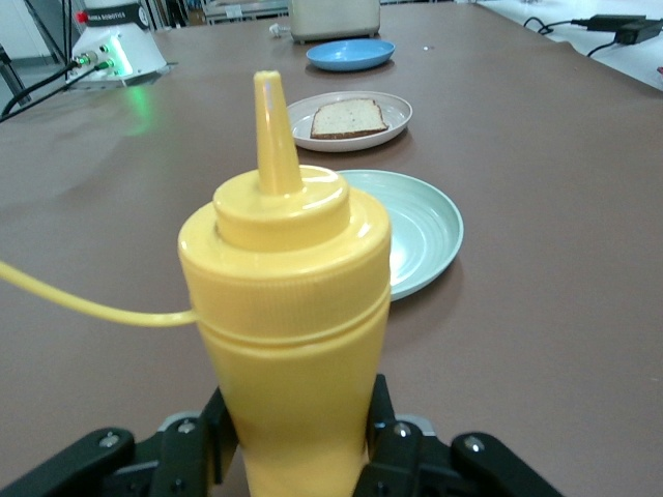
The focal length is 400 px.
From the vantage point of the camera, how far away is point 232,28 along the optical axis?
1405mm

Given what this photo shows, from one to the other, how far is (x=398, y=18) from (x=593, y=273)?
4.072 ft

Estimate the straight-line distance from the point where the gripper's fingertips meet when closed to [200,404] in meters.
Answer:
0.13

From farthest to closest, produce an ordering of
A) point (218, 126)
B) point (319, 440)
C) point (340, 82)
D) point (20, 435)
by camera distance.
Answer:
point (340, 82) > point (218, 126) > point (20, 435) > point (319, 440)

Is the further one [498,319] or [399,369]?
[498,319]

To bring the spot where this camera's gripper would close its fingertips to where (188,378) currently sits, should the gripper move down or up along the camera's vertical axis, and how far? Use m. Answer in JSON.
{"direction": "down", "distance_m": 0.030}

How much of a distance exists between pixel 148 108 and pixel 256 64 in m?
0.32

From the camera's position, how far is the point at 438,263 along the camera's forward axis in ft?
1.06

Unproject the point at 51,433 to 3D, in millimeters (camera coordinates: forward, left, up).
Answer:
(255, 182, -118)

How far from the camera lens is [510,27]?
1.05 meters

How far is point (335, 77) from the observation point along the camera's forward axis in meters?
0.82

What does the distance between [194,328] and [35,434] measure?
11.6 centimetres

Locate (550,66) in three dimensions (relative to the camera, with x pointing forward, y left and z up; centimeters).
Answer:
(75.8, -41.4, 35.1)

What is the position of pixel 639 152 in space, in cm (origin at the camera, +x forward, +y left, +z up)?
(46.7, -36.0, 11.5)

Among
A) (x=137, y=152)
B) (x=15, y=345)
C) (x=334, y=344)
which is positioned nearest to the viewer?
(x=334, y=344)

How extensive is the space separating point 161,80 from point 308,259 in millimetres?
1014

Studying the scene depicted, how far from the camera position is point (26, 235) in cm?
44.6

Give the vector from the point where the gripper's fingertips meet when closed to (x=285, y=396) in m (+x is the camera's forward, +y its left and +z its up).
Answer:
(-0.061, 0.002, 0.022)

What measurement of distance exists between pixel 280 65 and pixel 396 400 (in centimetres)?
88.4

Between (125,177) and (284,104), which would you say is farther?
(125,177)

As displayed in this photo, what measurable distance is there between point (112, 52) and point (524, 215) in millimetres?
952

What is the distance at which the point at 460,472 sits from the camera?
10.2 cm

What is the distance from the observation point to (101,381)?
0.927ft

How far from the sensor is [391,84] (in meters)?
0.75

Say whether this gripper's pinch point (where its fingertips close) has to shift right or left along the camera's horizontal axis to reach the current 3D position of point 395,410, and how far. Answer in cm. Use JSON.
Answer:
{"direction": "right", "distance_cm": 4.8}

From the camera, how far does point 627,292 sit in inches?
11.85

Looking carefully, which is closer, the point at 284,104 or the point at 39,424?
the point at 284,104
